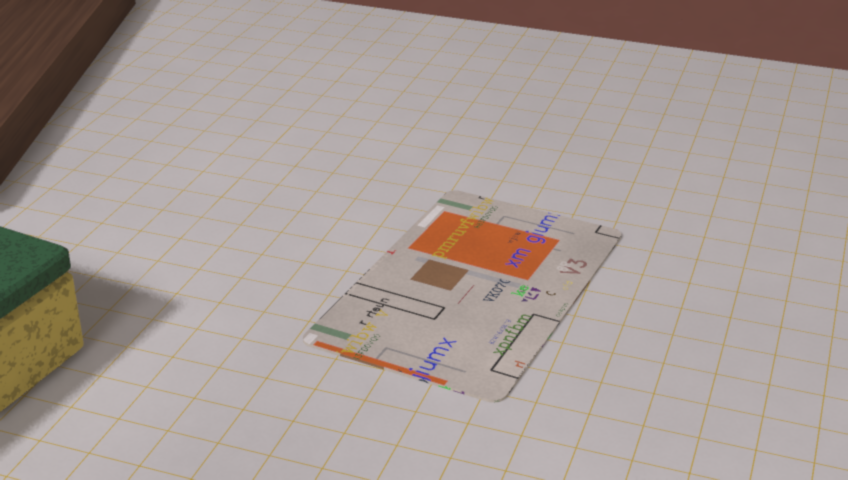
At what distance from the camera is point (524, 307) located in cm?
33.0

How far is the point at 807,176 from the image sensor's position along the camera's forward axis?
0.392 metres

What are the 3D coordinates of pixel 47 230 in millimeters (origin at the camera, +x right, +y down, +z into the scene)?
(-105, -3, 363)

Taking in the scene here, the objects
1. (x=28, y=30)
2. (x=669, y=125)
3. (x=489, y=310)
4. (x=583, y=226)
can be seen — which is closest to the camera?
(x=489, y=310)

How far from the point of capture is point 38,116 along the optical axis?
413 millimetres

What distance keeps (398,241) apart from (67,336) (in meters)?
0.095

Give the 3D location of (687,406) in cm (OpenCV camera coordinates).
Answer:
(6.0, 3.8, 29.8)

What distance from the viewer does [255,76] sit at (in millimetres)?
454

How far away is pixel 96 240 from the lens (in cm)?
35.9

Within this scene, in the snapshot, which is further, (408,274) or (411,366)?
(408,274)

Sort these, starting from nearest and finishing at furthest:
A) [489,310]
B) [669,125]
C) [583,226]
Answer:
1. [489,310]
2. [583,226]
3. [669,125]

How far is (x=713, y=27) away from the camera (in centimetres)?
243.9

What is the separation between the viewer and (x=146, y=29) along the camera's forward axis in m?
0.490

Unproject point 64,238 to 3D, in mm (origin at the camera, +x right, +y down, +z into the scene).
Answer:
(-99, 0, 360)

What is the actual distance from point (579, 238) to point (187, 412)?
0.402ft

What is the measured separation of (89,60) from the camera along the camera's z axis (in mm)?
460

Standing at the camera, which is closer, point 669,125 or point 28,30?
point 669,125

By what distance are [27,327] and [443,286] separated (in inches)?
4.13

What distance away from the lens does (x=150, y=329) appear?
32.3 centimetres

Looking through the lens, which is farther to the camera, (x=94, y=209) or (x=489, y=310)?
(x=94, y=209)

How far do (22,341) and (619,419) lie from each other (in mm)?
135

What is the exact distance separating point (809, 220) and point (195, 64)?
0.720 feet

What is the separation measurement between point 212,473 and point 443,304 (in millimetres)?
81
